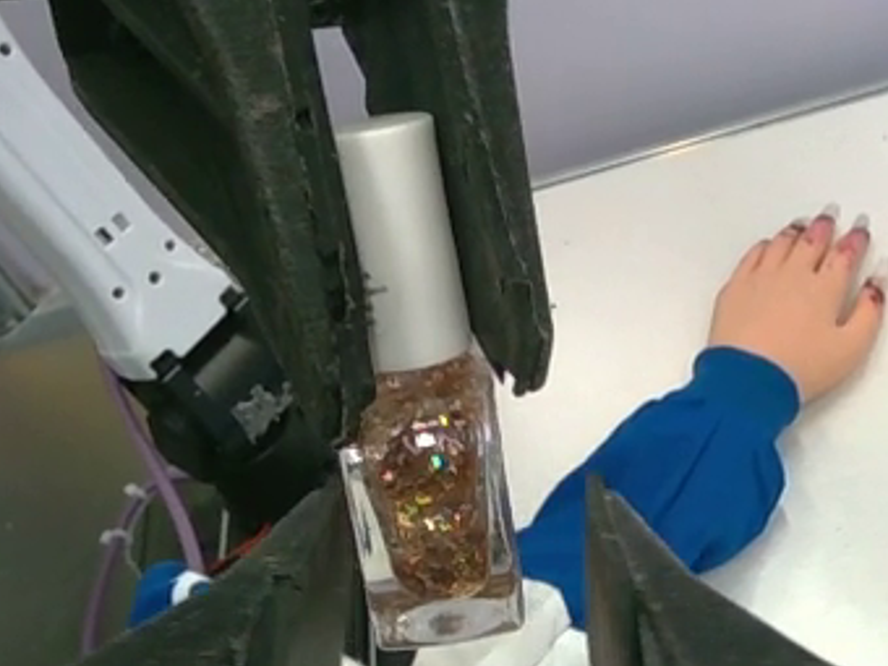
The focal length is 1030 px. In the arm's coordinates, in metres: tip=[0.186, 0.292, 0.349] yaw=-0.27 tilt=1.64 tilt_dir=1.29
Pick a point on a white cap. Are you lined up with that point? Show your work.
White cap: at (387, 155)
Where the gripper would land if lowered vertically: (466, 511)
Error right in the image: about 0.005 m (measured in the arm's xy plane; from this camera angle, the point appears left of the landing spot)
Error up in the image: about 0.007 m
Image right, in the arm's axes = (cos(yaw), sin(yaw)) = (cos(-0.27), sin(-0.27)) = (0.964, -0.267)
Image up, in the arm's axes = (-sin(yaw), cos(yaw)) = (0.267, 0.964)
Move = error right * image right + error up * image up = 0.005 * (0.964, -0.267) + 0.007 * (0.267, 0.964) = (0.007, 0.005) m
Goal = tip + move = (0.186, 0.292) + (0.007, 0.005) = (0.193, 0.297) m
Distance to move = sqrt(0.007^2 + 0.005^2) = 0.009 m
Lined up (within 0.02 m)? 0.009 < 0.02, so yes
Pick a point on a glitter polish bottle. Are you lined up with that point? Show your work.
Glitter polish bottle: at (424, 468)
Where the gripper would land if lowered vertically: (466, 511)
Error right in the image: about 0.001 m
Error up in the image: about -0.012 m (measured in the arm's xy plane; from this camera angle, the point appears above the landing spot)
Image right, in the arm's axes = (cos(yaw), sin(yaw)) = (cos(-0.27), sin(-0.27)) = (0.964, -0.267)
Image up, in the arm's axes = (-sin(yaw), cos(yaw)) = (0.267, 0.964)
Move = error right * image right + error up * image up = 0.001 * (0.964, -0.267) + (-0.012) * (0.267, 0.964) = (-0.002, -0.012) m
Goal = tip + move = (0.186, 0.292) + (-0.002, -0.012) = (0.184, 0.280) m
Distance to move = sqrt((-0.002)^2 + (-0.012)^2) = 0.012 m
Lined up (within 0.02 m)? 0.012 < 0.02, so yes
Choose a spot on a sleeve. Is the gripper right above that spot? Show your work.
Sleeve: at (690, 460)
Where the gripper would land if lowered vertically: (466, 511)
Error right in the image: about 0.031 m
Error up in the image: about 0.215 m
Image right, in the arm's axes = (cos(yaw), sin(yaw)) = (cos(-0.27), sin(-0.27)) = (0.964, -0.267)
Image up, in the arm's axes = (-sin(yaw), cos(yaw)) = (0.267, 0.964)
Move = error right * image right + error up * image up = 0.031 * (0.964, -0.267) + 0.215 * (0.267, 0.964) = (0.087, 0.199) m
Goal = tip + move = (0.186, 0.292) + (0.087, 0.199) = (0.273, 0.491) m
Distance to move = sqrt(0.087^2 + 0.199^2) = 0.217 m
Lined up (within 0.02 m)? 0.217 >= 0.02, so no
